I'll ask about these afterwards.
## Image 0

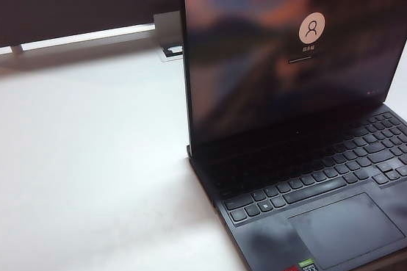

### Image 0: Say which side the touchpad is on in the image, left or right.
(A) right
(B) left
A

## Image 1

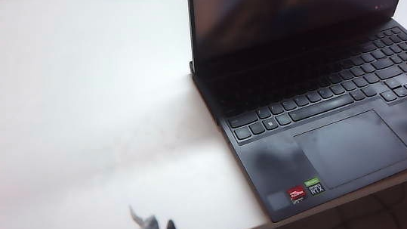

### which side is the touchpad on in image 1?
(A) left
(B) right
B

